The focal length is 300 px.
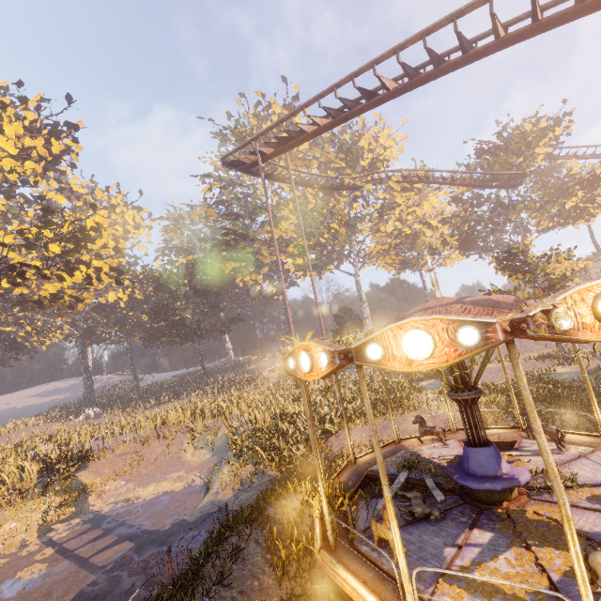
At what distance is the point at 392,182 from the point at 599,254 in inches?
1186

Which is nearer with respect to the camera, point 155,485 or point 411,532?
point 411,532

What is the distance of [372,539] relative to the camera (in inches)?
226

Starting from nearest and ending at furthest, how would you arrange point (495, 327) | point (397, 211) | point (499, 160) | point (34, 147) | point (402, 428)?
point (495, 327)
point (402, 428)
point (34, 147)
point (499, 160)
point (397, 211)

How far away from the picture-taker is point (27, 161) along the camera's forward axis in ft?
87.4

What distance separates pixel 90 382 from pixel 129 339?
10.1m

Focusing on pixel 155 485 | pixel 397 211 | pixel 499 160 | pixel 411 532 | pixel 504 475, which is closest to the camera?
pixel 411 532

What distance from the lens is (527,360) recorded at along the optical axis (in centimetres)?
2012

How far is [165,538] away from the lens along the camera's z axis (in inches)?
414

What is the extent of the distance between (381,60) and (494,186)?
24.1 m

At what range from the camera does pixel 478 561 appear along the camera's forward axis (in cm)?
479

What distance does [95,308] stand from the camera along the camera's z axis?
4481 centimetres

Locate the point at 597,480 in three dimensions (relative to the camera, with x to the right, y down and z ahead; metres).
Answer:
(6.15, 3.72, 6.22)

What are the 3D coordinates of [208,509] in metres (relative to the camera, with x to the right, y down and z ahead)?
(-3.63, 8.27, 11.90)

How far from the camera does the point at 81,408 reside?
46.5m

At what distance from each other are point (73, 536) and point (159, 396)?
33478 mm

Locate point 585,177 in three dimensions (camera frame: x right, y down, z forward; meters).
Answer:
(26.94, -11.67, 28.41)

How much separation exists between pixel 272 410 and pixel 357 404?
4.88 metres

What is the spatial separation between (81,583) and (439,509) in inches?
420

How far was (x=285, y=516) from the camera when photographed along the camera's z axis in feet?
26.8

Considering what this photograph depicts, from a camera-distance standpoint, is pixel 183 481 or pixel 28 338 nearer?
pixel 183 481

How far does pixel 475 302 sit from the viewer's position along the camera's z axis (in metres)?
5.80

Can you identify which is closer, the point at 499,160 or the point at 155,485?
the point at 155,485
